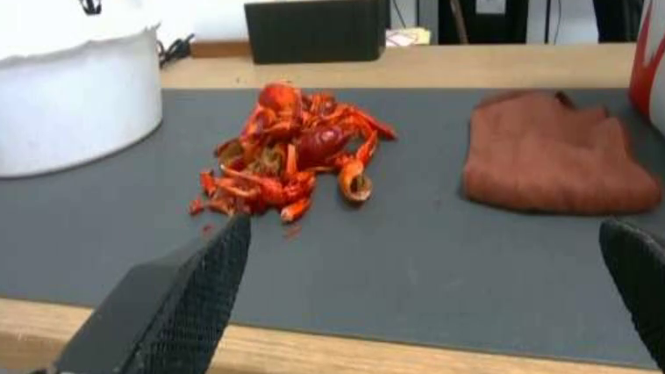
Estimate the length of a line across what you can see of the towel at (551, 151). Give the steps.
Physical span ~ 14.4 cm
Edges: (469, 146), (633, 157)
Span in the image = sqrt((633 - 469)**2 + (157 - 146)**2) = 164 px
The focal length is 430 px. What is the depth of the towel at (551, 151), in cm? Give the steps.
Distance = focal length * physical span / span in the image = 430 * 14.4 / 164 = 37.8 cm
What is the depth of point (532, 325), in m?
0.274
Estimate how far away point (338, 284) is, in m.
0.313
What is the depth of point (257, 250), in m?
0.345
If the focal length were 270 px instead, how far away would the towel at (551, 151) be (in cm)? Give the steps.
Distance = focal length * physical span / span in the image = 270 * 14.4 / 164 = 23.7 cm
